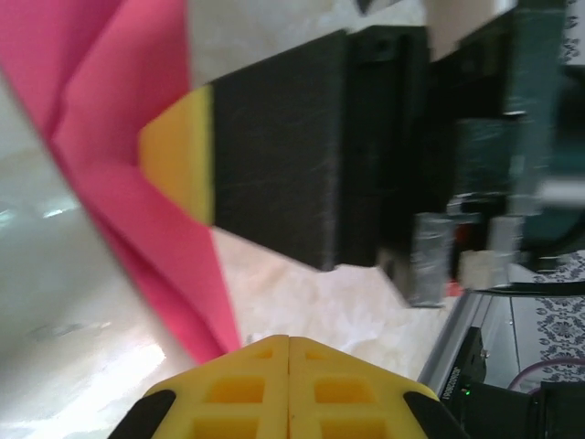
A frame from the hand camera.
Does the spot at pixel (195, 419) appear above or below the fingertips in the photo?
below
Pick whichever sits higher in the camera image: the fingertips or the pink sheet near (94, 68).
the pink sheet near (94, 68)
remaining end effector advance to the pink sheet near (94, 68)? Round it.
roughly 5 centimetres
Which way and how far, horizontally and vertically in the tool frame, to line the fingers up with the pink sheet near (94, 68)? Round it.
6 centimetres left; 7 centimetres up
